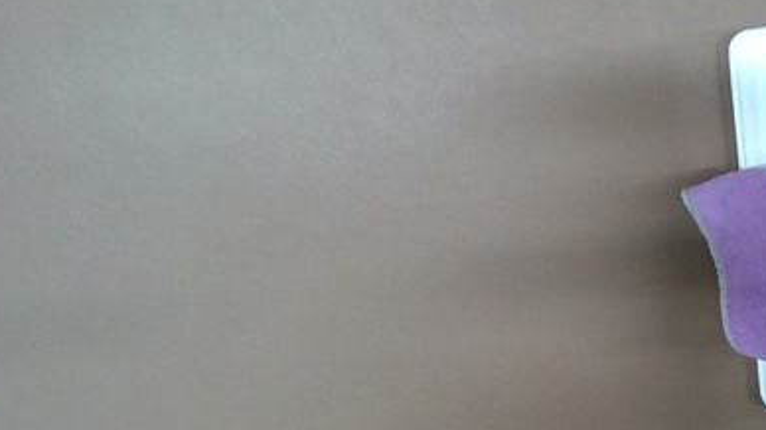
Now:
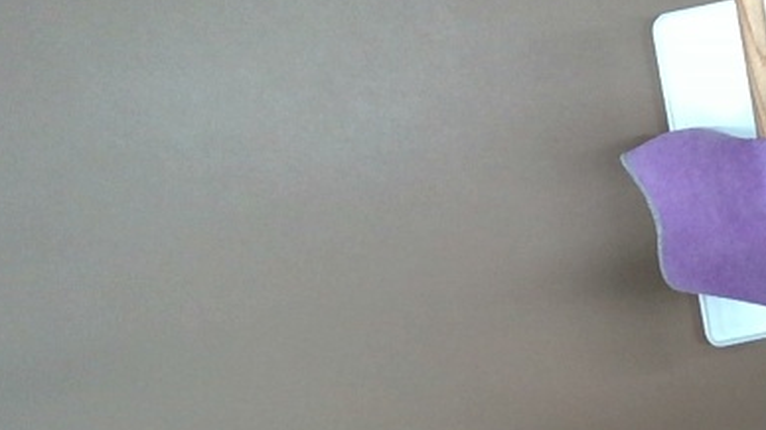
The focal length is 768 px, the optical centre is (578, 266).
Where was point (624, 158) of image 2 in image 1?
[686, 195]
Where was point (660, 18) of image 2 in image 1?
[741, 34]
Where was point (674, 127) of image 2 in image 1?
[746, 159]
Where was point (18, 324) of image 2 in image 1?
out of view
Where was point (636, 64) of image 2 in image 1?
[706, 85]
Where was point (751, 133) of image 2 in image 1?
out of view
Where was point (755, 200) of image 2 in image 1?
out of view
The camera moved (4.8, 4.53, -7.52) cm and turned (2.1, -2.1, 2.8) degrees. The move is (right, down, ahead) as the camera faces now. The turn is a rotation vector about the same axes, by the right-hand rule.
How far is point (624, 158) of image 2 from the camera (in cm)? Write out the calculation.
In image 1: (686, 195)
Lens distortion: small
Corrected for the turn = (686, 195) rotated by (-2.1, 2.1, -2.8) degrees = (712, 217)
Disparity in x = 712 − 624 = 88 px
Pixels from centre = 712 − 578 = 134 px
Depth = (focal length × move right − pixels from centre × move ahead) ÷ disparity = (768 × 4.8 − 134 × (-7.52)) ÷ 88 = (3686.4 − (-1007.68)) ÷ 88 = 4694.08 ÷ 88 = 53.3 cm
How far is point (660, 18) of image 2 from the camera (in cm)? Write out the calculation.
In image 1: (741, 34)
Lens distortion: small
Corrected for the turn = (741, 34) rotated by (-2.1, 2.1, -2.8) degrees = (758, 54)
Disparity in x = 758 − 660 = 98 px
Pixels from centre = 758 − 578 = 180 px
Depth = (focal length × move right − pixels from centre × move ahead) ÷ disparity = (768 × 4.8 − 180 × (-7.52)) ÷ 98 = (3686.4 − (-1353.6)) ÷ 98 = 5040 ÷ 98 = 51.4 cm
